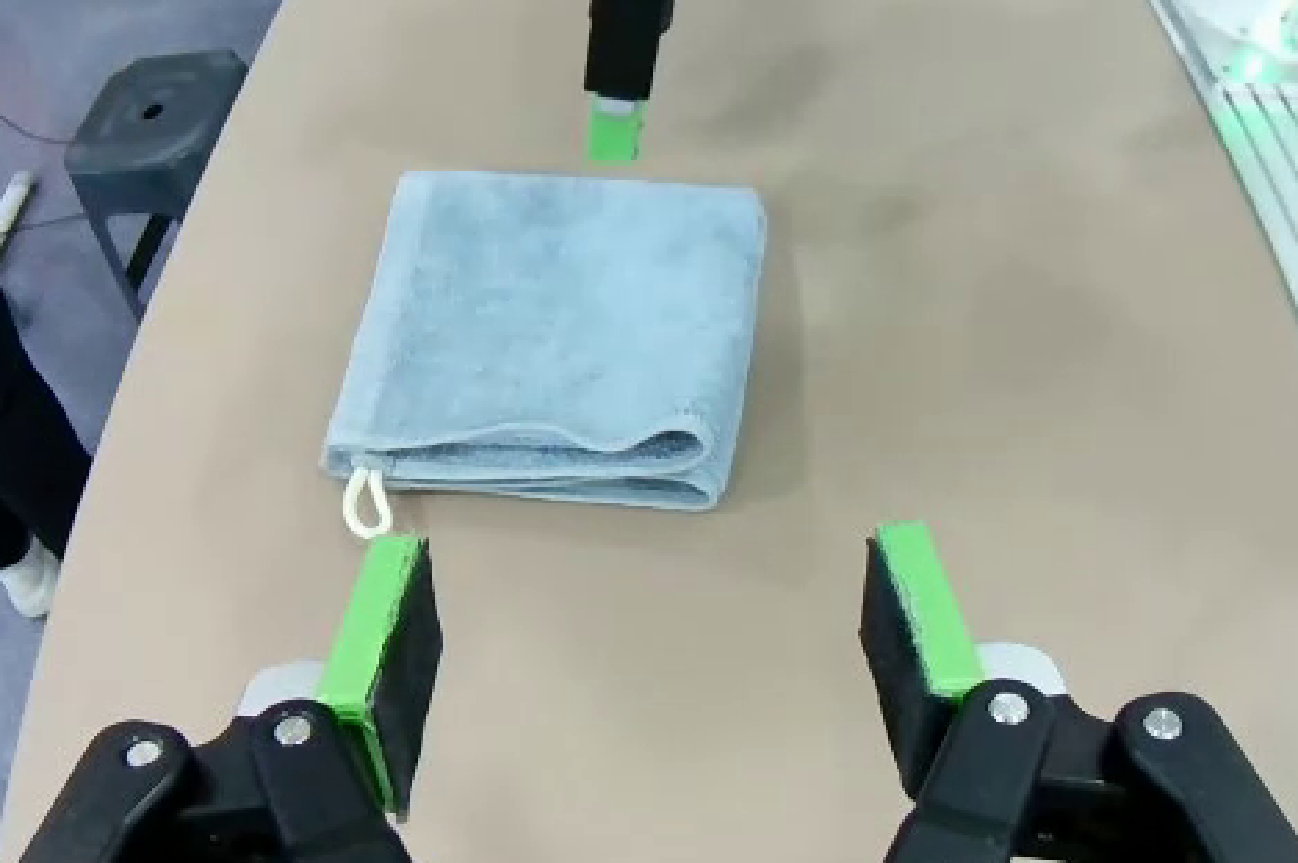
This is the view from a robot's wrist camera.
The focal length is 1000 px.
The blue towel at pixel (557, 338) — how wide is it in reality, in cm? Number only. 17.9
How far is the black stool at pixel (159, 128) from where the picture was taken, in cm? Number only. 133.8
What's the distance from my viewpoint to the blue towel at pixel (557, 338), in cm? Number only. 45.3
